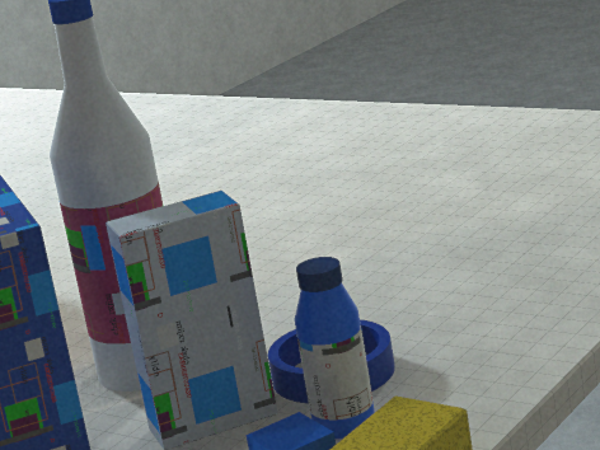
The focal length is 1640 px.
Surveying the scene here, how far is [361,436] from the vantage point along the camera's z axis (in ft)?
3.425

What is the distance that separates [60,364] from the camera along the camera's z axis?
40.74 inches

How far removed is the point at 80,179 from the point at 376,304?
27.9 cm

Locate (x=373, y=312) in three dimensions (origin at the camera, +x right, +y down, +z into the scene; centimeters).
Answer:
(5.9, 7.0, 132.1)

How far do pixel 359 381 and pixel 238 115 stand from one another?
829mm

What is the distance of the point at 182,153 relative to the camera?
5.920 ft

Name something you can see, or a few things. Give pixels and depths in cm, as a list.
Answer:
- box (192, 318): 113.4 cm
- bottle (332, 348): 110.6 cm

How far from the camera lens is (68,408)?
3.429ft

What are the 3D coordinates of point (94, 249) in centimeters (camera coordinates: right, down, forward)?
(-15.2, 1.8, 121.5)

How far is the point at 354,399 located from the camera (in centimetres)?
112.2

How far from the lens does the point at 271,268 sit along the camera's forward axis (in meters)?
1.443

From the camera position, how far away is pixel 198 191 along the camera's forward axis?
167.3cm

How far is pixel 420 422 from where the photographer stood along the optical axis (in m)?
1.049
